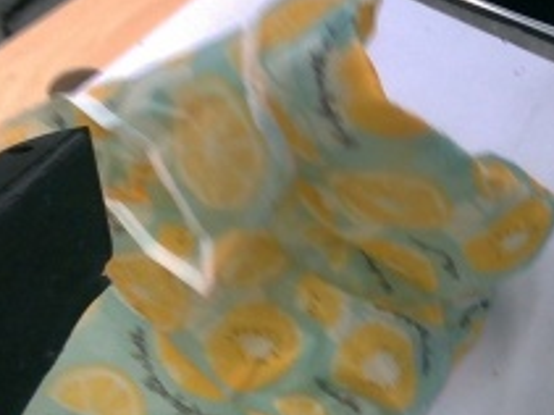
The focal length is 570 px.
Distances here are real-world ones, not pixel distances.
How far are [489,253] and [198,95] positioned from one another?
0.145 meters

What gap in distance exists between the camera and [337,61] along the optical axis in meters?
0.195

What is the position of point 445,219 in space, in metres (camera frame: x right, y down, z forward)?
(0.072, 0.005, 0.238)

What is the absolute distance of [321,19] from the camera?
7.74 inches

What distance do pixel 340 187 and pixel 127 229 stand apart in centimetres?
9.5

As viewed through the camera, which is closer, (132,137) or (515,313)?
(132,137)

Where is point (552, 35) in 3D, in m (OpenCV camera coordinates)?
(0.658, -0.411, 1.301)

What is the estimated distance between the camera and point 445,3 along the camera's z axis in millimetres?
1417

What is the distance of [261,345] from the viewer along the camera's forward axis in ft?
0.914

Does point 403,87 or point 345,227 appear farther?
point 403,87

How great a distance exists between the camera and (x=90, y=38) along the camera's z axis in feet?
1.621

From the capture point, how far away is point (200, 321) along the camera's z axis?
27.1cm

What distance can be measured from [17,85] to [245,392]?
1.059 feet

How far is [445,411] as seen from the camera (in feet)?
1.017

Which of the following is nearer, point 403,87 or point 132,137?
point 132,137

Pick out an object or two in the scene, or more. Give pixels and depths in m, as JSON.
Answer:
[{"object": "cloth", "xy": [300, 287], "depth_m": 0.280}]

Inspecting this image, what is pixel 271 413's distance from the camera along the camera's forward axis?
0.897 feet

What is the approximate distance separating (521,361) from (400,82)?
0.236 metres
